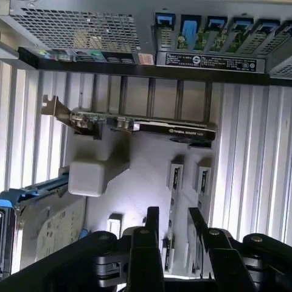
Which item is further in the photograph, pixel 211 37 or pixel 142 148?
pixel 142 148

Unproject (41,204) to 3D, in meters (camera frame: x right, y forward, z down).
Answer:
(-0.094, 0.216, 0.053)

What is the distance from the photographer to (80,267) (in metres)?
0.088

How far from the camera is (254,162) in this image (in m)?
0.328

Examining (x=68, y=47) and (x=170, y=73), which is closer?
(x=68, y=47)

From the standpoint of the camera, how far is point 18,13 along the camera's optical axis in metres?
0.204

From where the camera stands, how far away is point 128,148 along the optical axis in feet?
1.089

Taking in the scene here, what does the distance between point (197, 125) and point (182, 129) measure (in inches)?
0.74

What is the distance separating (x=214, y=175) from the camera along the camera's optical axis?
1.089 feet

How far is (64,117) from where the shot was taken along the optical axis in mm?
241

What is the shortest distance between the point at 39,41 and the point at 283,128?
326 mm

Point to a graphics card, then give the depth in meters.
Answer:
(144,125), 0.255 meters

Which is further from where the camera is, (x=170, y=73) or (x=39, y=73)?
(x=39, y=73)

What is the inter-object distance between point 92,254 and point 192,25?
181 mm

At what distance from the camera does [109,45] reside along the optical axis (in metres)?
0.265

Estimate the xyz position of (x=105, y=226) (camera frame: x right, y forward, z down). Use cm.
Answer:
(-5.6, 33.6, 11.2)

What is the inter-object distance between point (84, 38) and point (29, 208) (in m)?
0.174

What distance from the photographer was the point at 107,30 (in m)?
0.227
